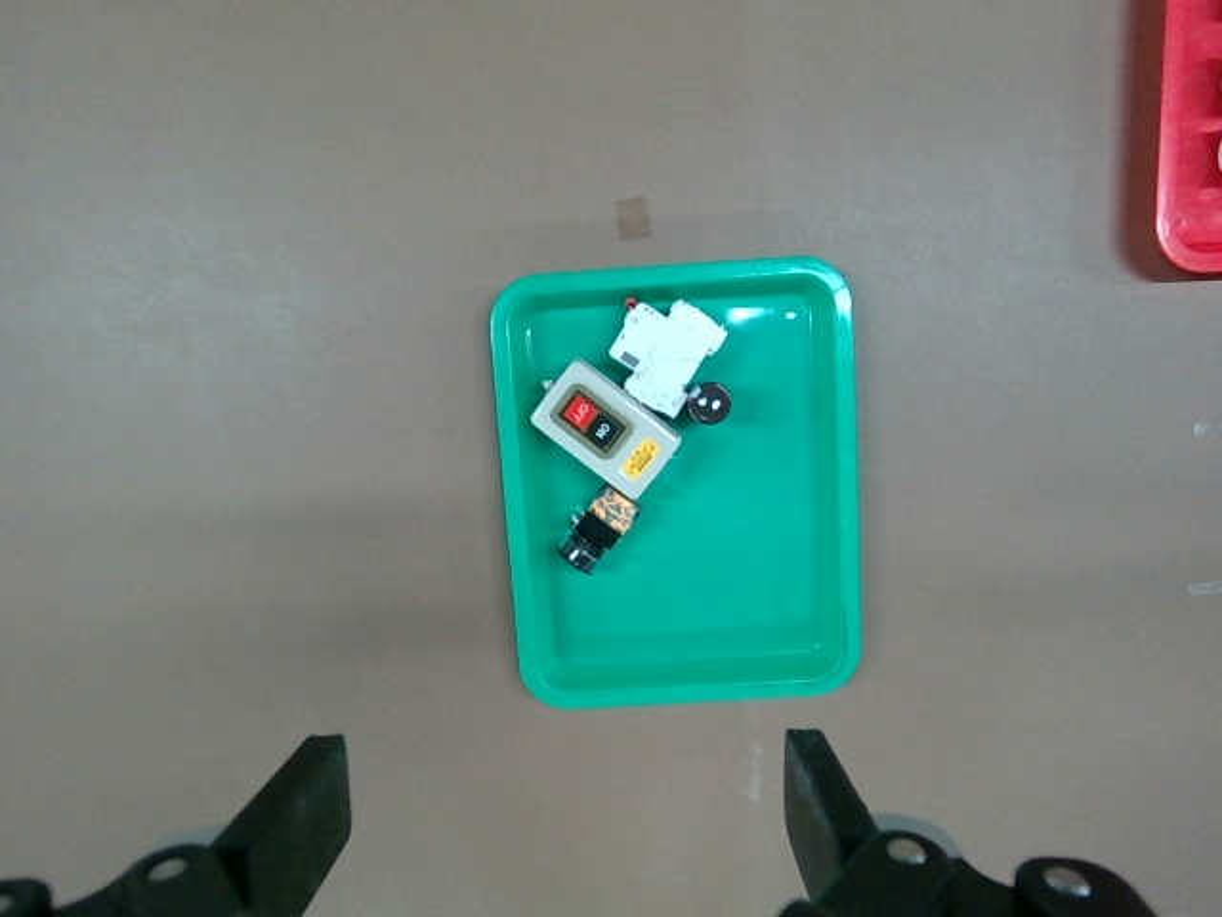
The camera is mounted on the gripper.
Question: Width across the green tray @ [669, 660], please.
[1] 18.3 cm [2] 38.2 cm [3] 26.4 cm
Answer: 3

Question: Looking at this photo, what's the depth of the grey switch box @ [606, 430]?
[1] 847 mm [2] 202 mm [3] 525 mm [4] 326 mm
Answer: 3

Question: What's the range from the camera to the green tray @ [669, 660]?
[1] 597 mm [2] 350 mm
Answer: 1

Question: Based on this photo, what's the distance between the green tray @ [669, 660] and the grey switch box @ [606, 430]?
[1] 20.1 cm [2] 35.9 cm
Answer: 1

